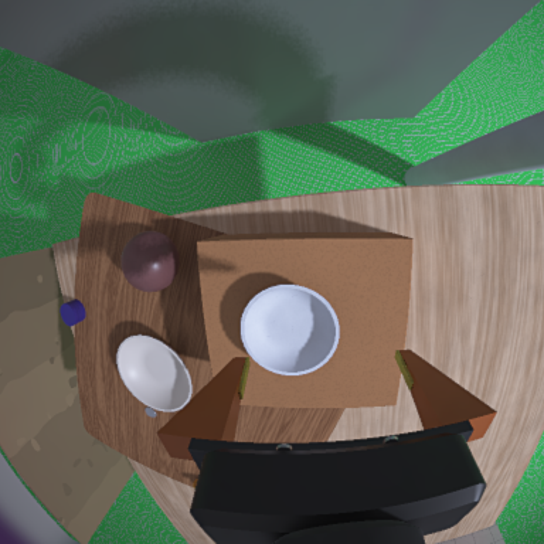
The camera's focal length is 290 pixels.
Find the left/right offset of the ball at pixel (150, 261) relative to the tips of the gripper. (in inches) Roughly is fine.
left: 6 inches

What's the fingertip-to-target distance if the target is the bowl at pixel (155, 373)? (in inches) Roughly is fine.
12 inches

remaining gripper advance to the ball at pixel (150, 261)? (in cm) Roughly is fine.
13 centimetres

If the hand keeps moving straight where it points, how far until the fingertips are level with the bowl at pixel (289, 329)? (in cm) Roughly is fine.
9 centimetres

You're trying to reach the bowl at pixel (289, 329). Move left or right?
left

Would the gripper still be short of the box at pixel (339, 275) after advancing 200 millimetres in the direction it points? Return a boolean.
false

